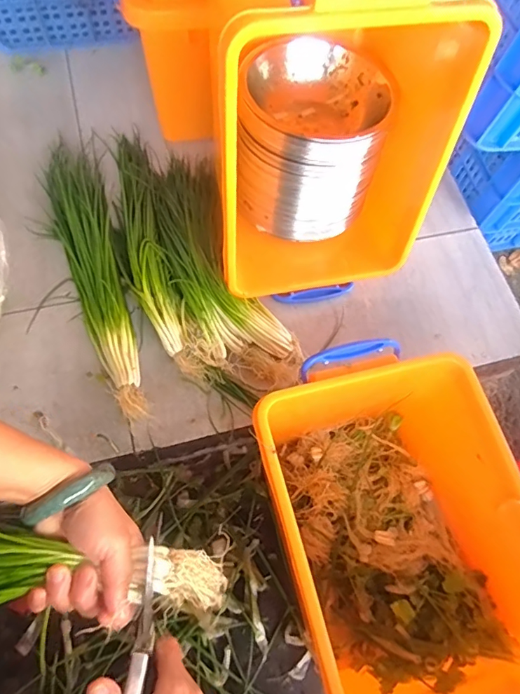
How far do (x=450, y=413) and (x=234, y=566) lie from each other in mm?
353

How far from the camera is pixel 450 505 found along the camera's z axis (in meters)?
0.628

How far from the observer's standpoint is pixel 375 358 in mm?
570

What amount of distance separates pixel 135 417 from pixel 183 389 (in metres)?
0.077

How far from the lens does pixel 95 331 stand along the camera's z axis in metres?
0.659

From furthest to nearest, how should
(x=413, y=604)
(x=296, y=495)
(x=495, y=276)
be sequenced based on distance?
1. (x=495, y=276)
2. (x=296, y=495)
3. (x=413, y=604)

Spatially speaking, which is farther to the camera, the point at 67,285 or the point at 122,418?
the point at 67,285

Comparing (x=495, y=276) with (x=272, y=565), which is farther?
(x=495, y=276)

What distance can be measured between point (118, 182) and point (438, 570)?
70.6 cm

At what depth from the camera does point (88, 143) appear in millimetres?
771

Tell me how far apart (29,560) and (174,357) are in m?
0.328

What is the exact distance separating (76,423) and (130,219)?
1.000 ft

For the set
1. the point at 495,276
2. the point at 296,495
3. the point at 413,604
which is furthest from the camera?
the point at 495,276

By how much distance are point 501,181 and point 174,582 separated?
0.712 m

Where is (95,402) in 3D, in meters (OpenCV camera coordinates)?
(-0.214, 0.072, 0.630)

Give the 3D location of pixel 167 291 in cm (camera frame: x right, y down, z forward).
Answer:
(-12.7, -7.5, 66.4)

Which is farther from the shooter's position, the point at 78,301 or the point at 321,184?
the point at 78,301

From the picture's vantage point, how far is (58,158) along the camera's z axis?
750mm

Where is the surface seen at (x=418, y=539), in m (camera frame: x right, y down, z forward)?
(0.204, 0.248, 0.624)

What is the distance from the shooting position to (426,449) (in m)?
0.669

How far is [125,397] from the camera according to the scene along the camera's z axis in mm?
604

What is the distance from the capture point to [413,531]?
630 millimetres

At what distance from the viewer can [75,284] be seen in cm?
69.2
